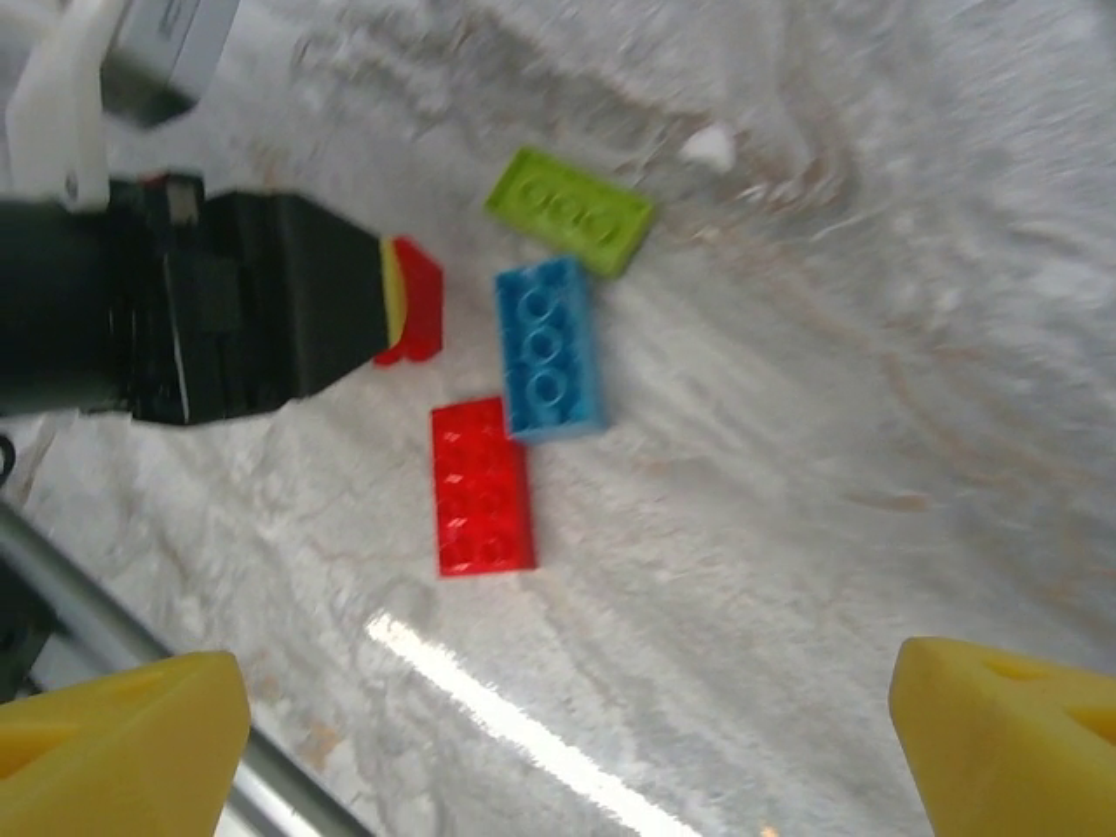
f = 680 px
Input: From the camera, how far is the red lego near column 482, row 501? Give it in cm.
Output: It's roughly 24.2 cm from the lens.
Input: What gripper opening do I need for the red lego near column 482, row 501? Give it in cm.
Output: I'd say 3.5 cm.
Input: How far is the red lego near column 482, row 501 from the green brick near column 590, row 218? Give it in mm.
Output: It's about 115 mm.
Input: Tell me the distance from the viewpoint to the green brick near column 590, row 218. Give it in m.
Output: 0.262 m or so.
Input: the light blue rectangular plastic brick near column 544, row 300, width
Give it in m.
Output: 0.034 m, roughly.
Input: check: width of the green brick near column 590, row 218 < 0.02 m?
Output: no
